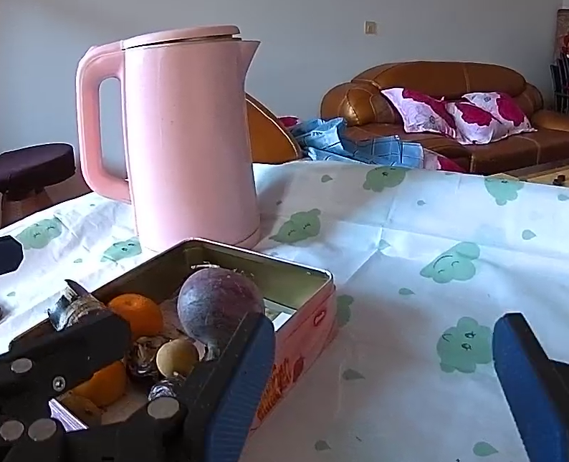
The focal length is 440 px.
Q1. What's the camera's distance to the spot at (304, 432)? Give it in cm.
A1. 23.6 centimeters

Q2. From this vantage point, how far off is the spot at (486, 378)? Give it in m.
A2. 0.255 meters

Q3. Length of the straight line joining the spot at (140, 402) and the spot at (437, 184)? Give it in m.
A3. 0.361 meters

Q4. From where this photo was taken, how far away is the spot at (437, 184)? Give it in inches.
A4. 17.8 inches

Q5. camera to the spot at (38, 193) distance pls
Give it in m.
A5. 1.835 meters

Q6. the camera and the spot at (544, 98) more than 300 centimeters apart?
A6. Yes

